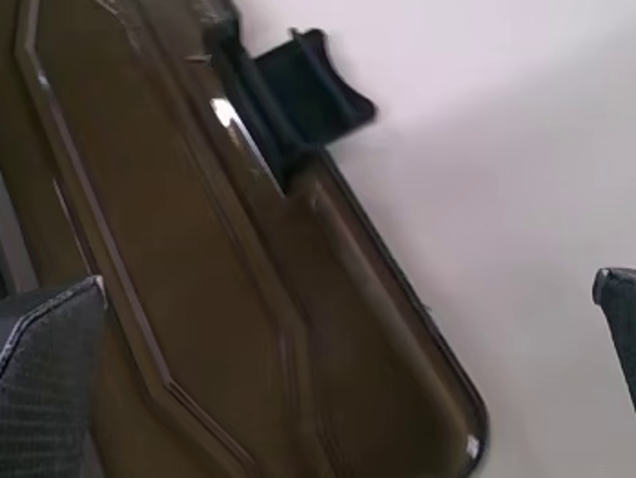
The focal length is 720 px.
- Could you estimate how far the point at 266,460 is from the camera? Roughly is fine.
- approximately 15 cm
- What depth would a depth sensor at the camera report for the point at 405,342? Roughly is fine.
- approximately 16 cm
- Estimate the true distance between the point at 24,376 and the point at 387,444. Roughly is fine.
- approximately 10 cm
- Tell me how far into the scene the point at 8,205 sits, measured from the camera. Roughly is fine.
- approximately 18 cm
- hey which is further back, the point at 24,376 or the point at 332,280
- the point at 332,280
